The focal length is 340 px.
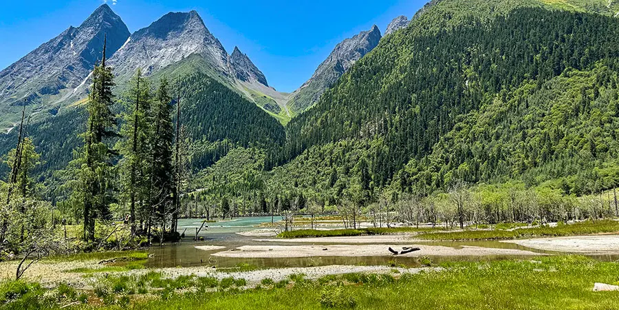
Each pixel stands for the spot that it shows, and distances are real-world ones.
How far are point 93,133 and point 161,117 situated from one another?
14.9 m

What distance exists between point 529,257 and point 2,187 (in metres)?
58.6

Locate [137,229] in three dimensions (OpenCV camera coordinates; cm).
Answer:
(-2484, 1080, 4919)

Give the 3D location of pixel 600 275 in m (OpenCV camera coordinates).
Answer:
(16.60, 6.89, 19.41)

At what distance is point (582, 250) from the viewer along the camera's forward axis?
137ft

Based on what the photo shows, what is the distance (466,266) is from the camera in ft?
87.5

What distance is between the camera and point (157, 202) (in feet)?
179

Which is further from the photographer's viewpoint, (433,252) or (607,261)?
(433,252)

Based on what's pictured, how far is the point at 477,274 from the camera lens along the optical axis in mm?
21984

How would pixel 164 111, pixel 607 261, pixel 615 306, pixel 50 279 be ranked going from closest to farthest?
pixel 615 306 < pixel 50 279 < pixel 607 261 < pixel 164 111

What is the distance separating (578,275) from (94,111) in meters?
50.2

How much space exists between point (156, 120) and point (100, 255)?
2533 centimetres

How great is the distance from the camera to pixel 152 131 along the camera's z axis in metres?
53.3

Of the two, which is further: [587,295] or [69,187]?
[69,187]

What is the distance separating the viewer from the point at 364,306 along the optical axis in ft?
46.6

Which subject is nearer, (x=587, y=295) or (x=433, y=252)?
(x=587, y=295)

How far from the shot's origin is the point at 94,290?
18797 mm

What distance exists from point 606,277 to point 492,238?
47339 millimetres

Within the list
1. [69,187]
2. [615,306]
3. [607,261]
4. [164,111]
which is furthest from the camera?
[164,111]

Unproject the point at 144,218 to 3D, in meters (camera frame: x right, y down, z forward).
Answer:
(-23.83, 9.10, 49.16)

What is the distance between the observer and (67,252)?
122 ft

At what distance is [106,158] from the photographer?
145ft

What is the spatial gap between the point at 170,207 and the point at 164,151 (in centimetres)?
992
